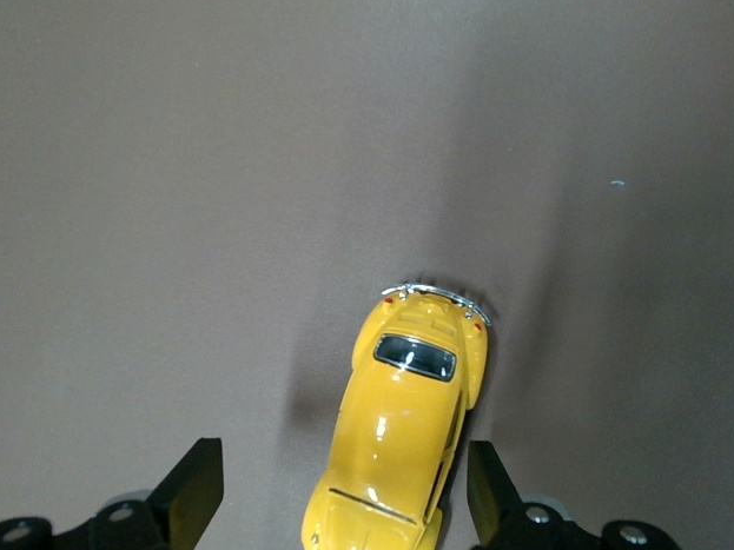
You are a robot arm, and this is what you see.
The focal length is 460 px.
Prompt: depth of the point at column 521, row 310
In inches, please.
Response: approximately 6 inches

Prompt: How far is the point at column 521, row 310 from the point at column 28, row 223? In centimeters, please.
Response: approximately 22 centimeters

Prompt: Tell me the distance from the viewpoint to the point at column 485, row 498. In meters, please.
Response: approximately 0.12 meters

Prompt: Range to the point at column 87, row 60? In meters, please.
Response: approximately 0.21 meters

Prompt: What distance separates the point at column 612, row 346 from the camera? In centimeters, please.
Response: approximately 15 centimeters

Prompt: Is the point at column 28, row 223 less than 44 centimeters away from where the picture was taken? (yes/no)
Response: yes

